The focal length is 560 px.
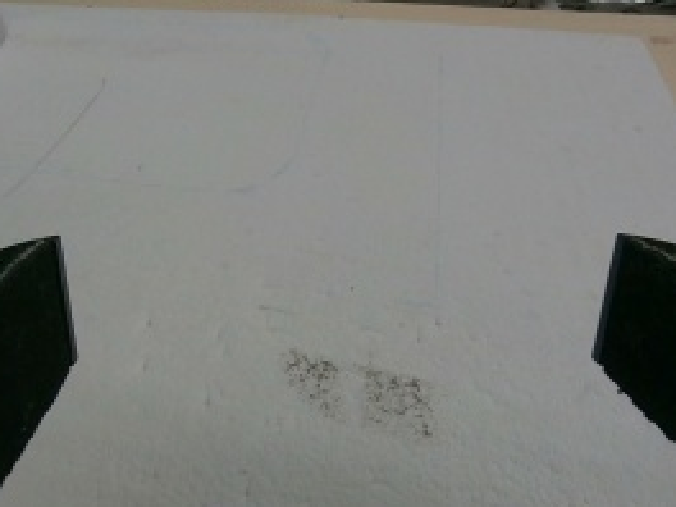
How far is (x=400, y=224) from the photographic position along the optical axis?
249 mm

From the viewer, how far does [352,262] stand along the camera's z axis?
0.231m

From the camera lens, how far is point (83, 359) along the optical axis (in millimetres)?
192

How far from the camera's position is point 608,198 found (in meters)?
0.267

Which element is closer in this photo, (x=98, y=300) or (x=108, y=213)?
(x=98, y=300)

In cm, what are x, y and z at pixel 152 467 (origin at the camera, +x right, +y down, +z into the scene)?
(-5.7, 6.6, 16.7)

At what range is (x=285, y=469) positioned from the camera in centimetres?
17.0

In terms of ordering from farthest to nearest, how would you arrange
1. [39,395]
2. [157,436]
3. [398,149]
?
[398,149]
[157,436]
[39,395]

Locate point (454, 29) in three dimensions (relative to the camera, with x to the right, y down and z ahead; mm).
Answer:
(78, -152, 383)

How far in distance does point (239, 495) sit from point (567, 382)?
115mm

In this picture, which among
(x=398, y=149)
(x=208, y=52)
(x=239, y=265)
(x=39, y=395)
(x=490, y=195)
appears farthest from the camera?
(x=208, y=52)

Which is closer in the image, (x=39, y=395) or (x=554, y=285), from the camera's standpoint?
(x=39, y=395)

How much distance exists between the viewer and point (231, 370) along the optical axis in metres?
0.193

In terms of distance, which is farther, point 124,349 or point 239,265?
point 239,265

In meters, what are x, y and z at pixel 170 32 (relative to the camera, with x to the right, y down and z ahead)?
(-0.119, -0.158, 0.380)

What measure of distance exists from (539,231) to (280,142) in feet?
0.432

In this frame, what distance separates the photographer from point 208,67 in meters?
0.343

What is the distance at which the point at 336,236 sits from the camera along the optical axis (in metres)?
0.242

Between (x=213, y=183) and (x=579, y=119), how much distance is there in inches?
7.84

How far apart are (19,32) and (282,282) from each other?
12.59 inches

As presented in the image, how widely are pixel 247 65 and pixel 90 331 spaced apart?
210mm

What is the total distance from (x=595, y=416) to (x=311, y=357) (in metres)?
0.094

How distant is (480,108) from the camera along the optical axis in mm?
316
